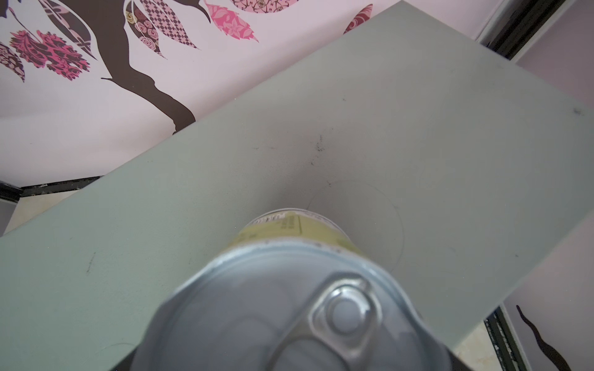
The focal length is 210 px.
(1) By what amount is the point at 157,278 deeper than the point at 430,307?
Solution: 20 millimetres
(2) Please tell me the depth of the point at 403,182 as seen from the camera.
Solution: 136 millimetres
(3) Please tell me whether the point at 273,19 or the point at 48,182 is farther from the camera.
Solution: the point at 48,182
(4) Is the point at 195,51 more distant from the camera than 200 millimetres?
Solution: yes
(5) What distance separates the point at 48,182 from the point at 430,307?
Solution: 931 millimetres
(6) What's the camera's distance to the point at 402,126?
Solution: 152 millimetres
